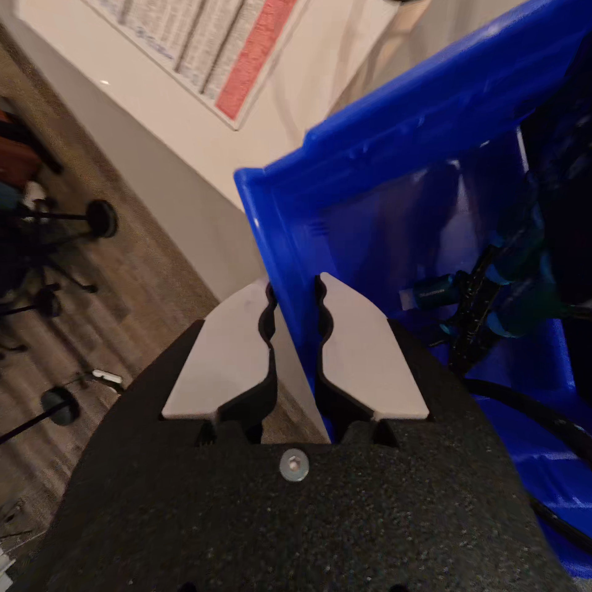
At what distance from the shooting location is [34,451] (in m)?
2.65

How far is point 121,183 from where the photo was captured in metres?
1.54

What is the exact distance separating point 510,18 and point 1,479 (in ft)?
17.16

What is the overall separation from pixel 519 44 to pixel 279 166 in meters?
0.09

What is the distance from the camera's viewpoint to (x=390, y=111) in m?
0.09

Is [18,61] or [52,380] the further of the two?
[52,380]

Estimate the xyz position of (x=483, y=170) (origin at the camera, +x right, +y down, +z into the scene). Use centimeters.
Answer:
(11.8, -7.9, 15.6)

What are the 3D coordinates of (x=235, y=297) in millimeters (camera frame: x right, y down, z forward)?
(-26, 1, 107)

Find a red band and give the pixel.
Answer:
[255, 62]

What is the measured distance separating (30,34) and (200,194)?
20.7 cm

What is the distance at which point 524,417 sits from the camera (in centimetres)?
17.1

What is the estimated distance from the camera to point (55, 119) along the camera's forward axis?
154.3 cm

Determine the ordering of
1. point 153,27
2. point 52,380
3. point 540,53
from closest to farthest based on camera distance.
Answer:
1. point 540,53
2. point 153,27
3. point 52,380

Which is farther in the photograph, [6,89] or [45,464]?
[45,464]

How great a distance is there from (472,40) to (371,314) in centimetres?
8.9

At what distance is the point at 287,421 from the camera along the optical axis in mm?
1594

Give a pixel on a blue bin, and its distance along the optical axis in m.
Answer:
(416, 128), 0.110 m

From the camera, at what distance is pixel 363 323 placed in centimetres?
9.3

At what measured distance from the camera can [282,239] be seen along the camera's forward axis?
127 mm
